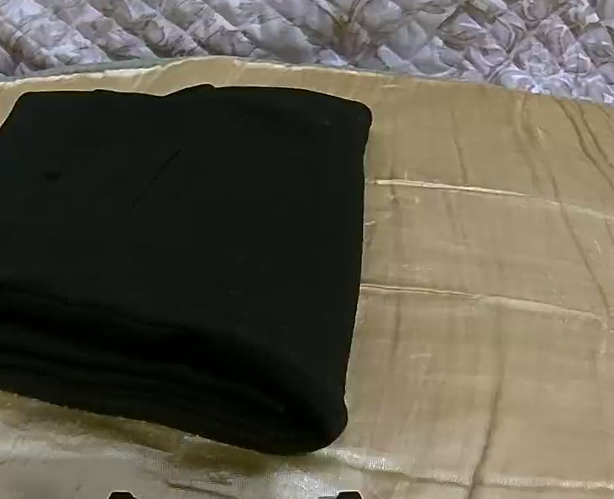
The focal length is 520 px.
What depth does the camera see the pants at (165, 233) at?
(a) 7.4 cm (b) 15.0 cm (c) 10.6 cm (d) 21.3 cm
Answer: (b)
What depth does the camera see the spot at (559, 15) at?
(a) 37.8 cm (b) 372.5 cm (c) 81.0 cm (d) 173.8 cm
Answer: (a)
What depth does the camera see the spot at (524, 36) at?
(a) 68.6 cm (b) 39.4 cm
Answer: (b)
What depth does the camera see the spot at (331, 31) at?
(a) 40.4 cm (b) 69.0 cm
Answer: (a)
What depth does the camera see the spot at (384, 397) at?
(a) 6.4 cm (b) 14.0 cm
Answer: (b)
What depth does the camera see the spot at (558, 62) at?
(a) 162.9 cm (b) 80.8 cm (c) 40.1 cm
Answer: (c)
